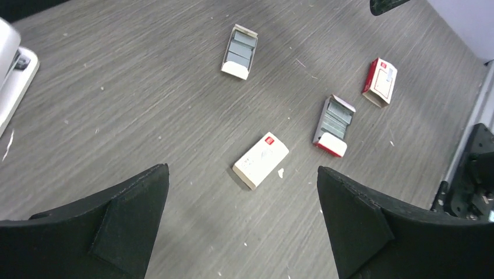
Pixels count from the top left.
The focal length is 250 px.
Q1. What's the overall length of the small white staple box @ column 261, row 159 (centimeters)? Roughly is fine.
A1. 6

Q2. please estimate depth for the small white staple box @ column 261, row 159
In centimeters, please. Roughly is fine.
A2. 25

Q3. What gripper opening do I need for the small white staple box @ column 261, row 159 (centimeters)? Roughly is fine.
A3. 3

